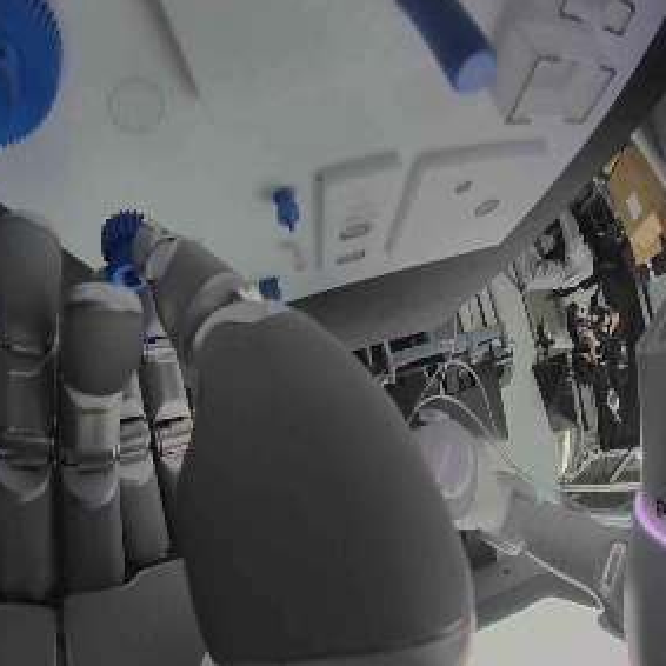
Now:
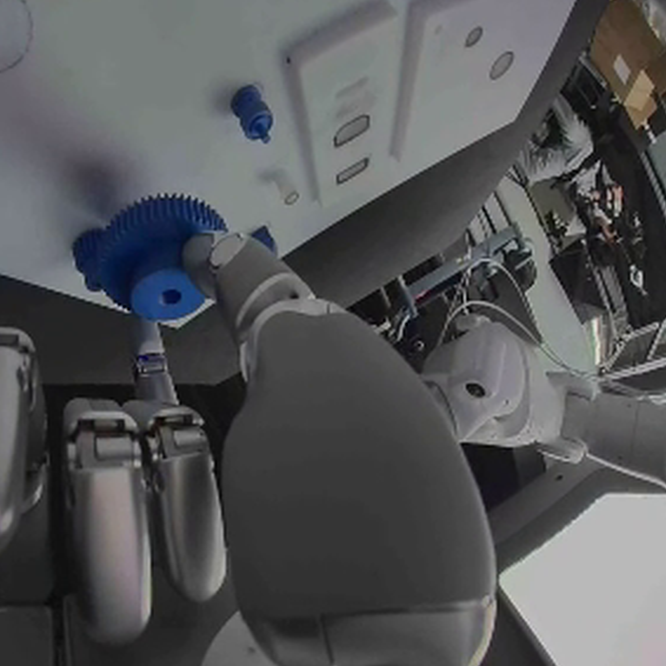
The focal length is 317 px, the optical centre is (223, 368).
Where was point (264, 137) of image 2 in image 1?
[291, 226]
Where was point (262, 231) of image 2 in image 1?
[271, 281]
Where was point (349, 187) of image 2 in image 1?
[347, 267]
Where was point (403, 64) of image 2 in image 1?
[404, 195]
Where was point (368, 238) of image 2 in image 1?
[357, 306]
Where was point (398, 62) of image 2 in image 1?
[400, 192]
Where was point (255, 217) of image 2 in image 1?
[268, 271]
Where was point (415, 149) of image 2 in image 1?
[404, 252]
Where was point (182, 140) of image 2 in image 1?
[232, 209]
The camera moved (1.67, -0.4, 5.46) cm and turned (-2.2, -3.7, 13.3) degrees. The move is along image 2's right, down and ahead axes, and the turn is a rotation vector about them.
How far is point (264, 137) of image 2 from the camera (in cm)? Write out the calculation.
Match in image 1: (291, 226)
Lens distortion: too large to triangulate
Depth by eye ≈ 11.8 cm
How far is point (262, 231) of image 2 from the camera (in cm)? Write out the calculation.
Match in image 1: (271, 281)
Lens distortion: too large to triangulate
Depth by eye ≈ 21.7 cm
